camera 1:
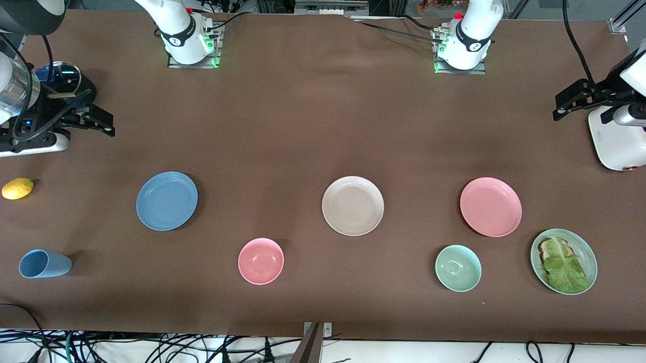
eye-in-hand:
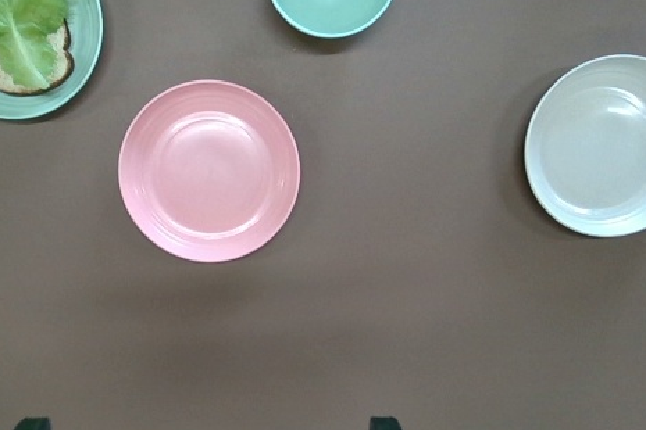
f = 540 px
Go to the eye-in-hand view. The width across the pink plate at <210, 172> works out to 0.199 metres.
